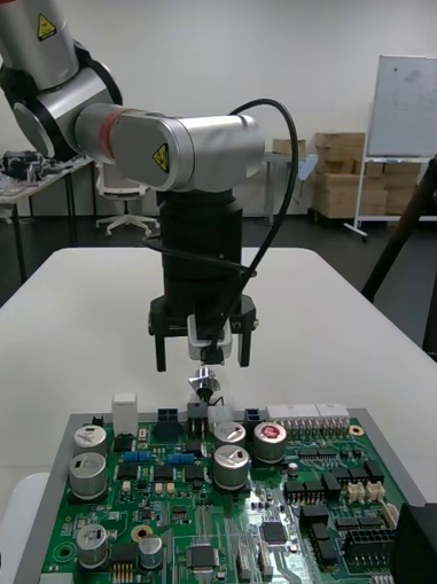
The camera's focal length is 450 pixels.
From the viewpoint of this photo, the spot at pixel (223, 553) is 0.19 meters away.
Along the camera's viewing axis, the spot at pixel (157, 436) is 0.26 meters out.
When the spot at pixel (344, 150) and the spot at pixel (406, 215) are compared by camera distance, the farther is the spot at pixel (344, 150).
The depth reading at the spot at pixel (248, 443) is 0.26 meters.
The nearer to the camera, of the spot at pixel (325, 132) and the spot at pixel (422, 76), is the spot at pixel (422, 76).
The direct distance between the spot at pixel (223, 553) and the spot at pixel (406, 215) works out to 1.19 meters.
